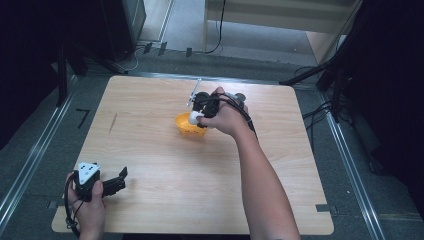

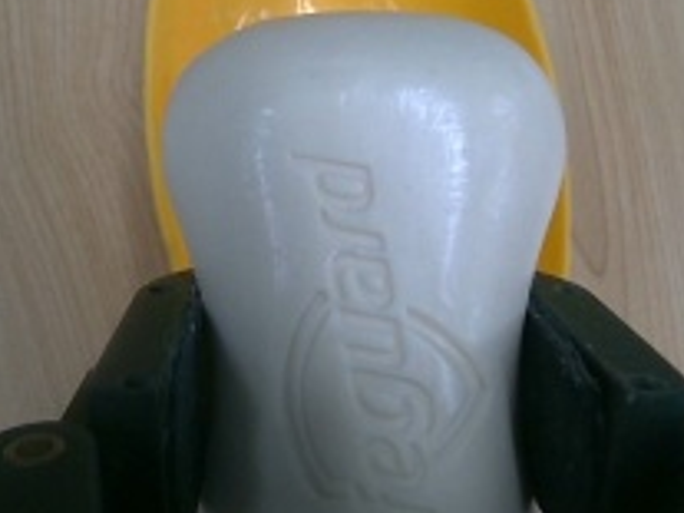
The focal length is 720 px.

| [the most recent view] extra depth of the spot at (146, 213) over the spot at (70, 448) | 11 centimeters |
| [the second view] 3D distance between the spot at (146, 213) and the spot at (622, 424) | 13 centimeters |
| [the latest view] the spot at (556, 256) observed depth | 19 centimeters |
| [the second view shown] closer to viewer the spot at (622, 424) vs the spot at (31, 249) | the spot at (622, 424) |
